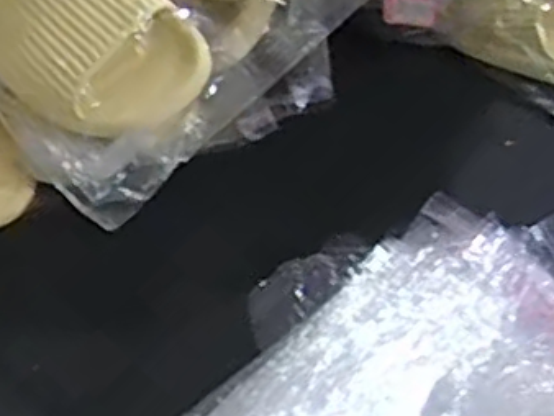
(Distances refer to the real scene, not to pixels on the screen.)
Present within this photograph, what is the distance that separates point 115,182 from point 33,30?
0.353 ft

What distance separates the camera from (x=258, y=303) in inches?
20.46

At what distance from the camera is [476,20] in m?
0.720

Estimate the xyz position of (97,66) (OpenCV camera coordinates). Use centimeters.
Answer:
(-10.7, -8.5, 55.7)

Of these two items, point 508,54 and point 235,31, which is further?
point 508,54

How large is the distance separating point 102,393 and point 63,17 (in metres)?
0.235

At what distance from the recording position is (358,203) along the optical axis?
754 millimetres

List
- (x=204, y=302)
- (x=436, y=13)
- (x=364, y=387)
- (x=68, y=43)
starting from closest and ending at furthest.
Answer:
(x=364, y=387) → (x=68, y=43) → (x=204, y=302) → (x=436, y=13)

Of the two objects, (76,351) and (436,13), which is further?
(436,13)

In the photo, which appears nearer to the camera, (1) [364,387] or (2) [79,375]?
(1) [364,387]

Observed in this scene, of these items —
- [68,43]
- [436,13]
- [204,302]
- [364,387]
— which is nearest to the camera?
[364,387]

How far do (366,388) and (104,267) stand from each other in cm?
21.1

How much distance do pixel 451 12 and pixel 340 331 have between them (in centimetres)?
34.1

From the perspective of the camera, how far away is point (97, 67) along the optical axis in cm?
55.7

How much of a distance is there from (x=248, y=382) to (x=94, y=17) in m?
0.236

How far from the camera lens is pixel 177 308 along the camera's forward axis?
60.5cm

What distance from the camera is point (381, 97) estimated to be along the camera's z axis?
695 millimetres

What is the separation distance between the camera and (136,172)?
535mm

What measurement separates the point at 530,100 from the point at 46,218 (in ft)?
1.245

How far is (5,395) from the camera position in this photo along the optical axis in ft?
1.920

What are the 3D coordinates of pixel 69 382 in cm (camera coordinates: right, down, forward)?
(-13.0, 11.0, 58.7)

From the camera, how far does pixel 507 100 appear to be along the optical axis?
0.706m

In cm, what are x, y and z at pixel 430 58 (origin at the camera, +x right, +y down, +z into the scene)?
(12.1, -11.8, 71.6)
